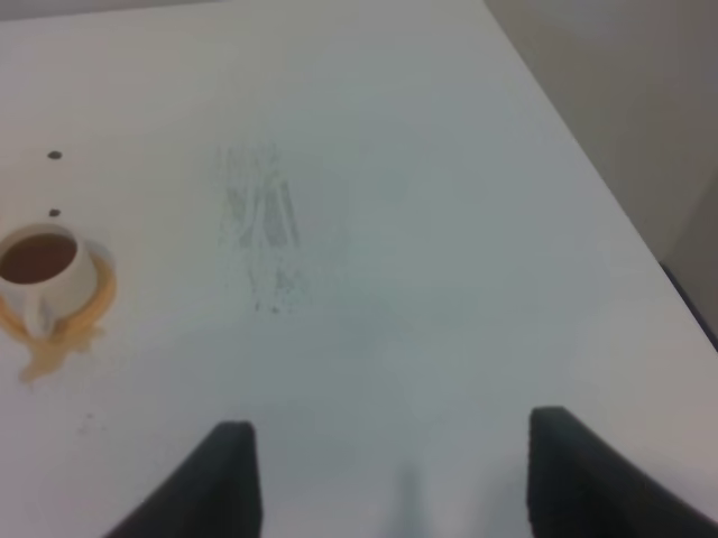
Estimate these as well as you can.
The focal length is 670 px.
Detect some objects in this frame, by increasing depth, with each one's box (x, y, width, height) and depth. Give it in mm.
white coffee cup: [0, 222, 98, 118], 378 mm
tan coaster: [0, 254, 117, 129], 404 mm

